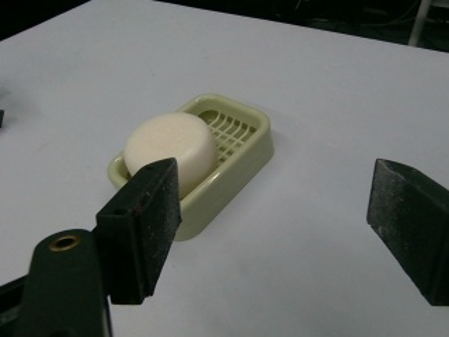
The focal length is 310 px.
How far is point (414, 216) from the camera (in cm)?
7.9
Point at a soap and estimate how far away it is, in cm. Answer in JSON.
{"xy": [170, 148], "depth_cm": 21.0}
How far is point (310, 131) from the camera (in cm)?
28.1
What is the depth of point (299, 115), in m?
0.30
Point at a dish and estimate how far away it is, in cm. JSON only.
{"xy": [247, 149], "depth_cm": 23.0}
